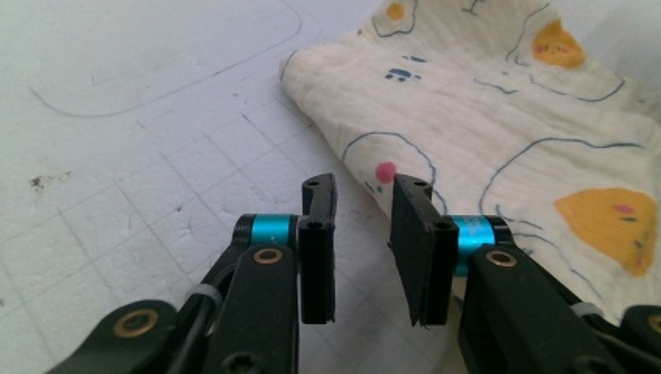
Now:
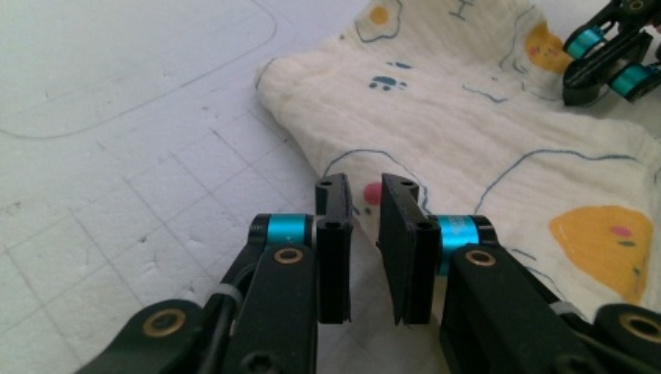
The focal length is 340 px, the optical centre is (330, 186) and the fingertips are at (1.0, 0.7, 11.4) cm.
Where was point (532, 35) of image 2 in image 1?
[543, 33]
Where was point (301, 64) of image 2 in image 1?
[321, 55]
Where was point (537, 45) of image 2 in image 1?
[545, 43]
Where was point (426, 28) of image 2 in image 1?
[440, 24]
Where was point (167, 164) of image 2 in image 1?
[200, 143]
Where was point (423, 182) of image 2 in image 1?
[434, 162]
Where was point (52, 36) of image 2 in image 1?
[97, 28]
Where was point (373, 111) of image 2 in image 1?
[388, 98]
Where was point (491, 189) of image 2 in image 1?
[501, 171]
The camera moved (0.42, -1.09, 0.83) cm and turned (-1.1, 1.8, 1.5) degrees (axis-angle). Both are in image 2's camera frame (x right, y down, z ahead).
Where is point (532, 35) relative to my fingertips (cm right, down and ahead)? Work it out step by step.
In image 1: (543, 33)
Lens distortion: small
Without the rotation = (543, 33) rotated by (1.1, -1.8, -1.5) degrees = (526, 23)
Shift in y = 23 - 35 = -12 px
Pixels from centre = 23 - 186 = -163 px
Depth = (focal length * move down - pixels from centre * move ahead) / shift = (340 * (-1.09) - (-163) * 0.83) / (-12) = (-370.6 - (-135.29)) / (-12) = -235.31 / (-12) = 19.6 cm
Right of the camera ~ 11.7 cm
Down from the camera ~ -8.9 cm
Offset = (right, down, depth) - fingertips = (11.7, -8.9, 19.6) - (1.0, 0.7, 11.4) = (10.7, -9.6, 8.2) cm
Between the fingers? no
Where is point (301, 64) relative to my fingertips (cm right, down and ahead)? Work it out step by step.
In image 1: (321, 55)
Lens distortion: small
Without the rotation = (321, 55) rotated by (1.1, -1.8, -1.5) degrees = (307, 48)
Shift in y = 48 - 64 = -16 px
Pixels from centre = 48 - 186 = -138 px
Depth = (focal length * move down - pixels from centre * move ahead) / shift = (340 * (-1.09) - (-138) * 0.83) / (-16) = (-370.6 - (-114.54)) / (-16) = -256.06 / (-16) = 16.0 cm
Right of the camera = (x - centre x) * depth / focal length = (301 - 330) * 16.0 / 340 = -1.4 cm
Down from the camera = (y - centre y) * depth / focal length = (64 - 186) * 16.0 / 340 = -5.7 cm
Offset = (right, down, depth) - fingertips = (-1.4, -5.7, 16.0) - (1.0, 0.7, 11.4) = (-2.4, -6.4, 4.6) cm
Between the fingers? no
